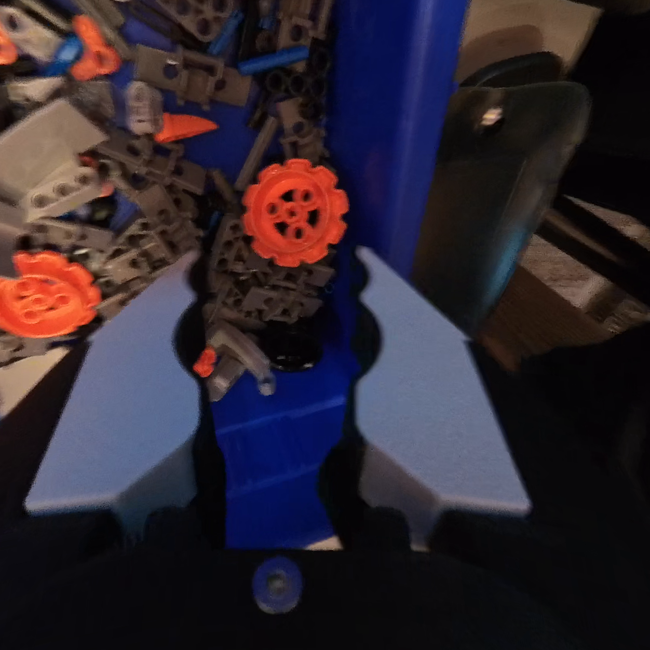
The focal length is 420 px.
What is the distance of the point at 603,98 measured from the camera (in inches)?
8.87

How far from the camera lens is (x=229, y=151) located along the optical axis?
152mm

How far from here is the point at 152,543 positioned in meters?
0.056

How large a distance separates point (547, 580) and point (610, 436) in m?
0.226

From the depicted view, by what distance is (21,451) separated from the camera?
0.214 feet

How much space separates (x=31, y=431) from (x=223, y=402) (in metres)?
0.133

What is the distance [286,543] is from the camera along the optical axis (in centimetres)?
16.5

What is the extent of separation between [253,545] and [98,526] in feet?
0.388

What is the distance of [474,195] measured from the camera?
0.193 m

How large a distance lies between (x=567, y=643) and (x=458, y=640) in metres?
0.011

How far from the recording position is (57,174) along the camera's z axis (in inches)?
4.81

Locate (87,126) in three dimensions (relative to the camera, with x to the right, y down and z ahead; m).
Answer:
(-0.073, -0.061, 0.116)

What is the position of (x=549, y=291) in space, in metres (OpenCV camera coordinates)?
(0.246, -0.041, 0.498)

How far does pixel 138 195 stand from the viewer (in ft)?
0.451

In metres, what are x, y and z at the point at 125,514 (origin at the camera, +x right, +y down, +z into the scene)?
(-0.030, 0.028, 0.062)

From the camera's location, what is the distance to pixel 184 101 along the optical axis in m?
0.129
